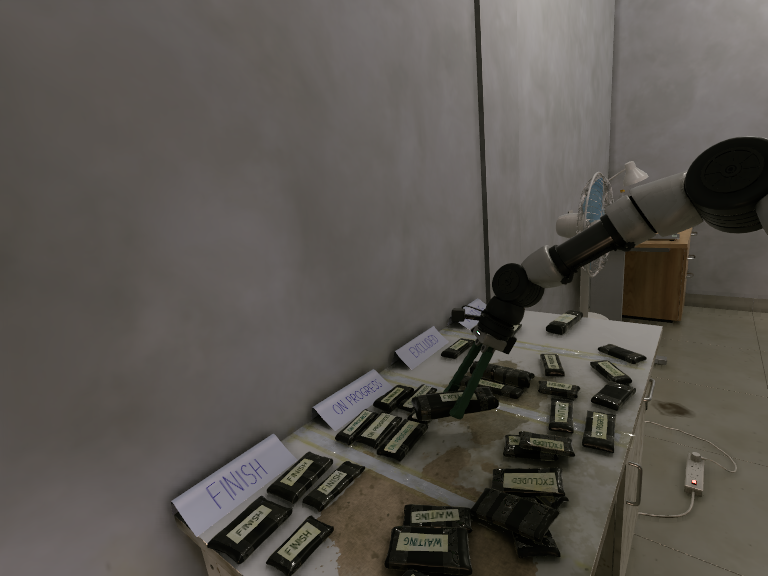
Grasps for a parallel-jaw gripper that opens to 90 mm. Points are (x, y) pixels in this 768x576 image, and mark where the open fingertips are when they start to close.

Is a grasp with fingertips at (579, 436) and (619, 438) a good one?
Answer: Yes

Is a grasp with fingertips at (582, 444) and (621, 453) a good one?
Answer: No

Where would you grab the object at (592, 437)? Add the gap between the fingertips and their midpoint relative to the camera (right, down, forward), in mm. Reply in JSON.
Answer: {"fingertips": [[579, 429], [620, 437]], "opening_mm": 70, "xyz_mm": [413, 278, 786]}

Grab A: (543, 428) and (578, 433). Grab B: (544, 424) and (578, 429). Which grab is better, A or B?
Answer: B

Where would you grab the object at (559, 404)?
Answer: [[545, 415], [577, 419]]

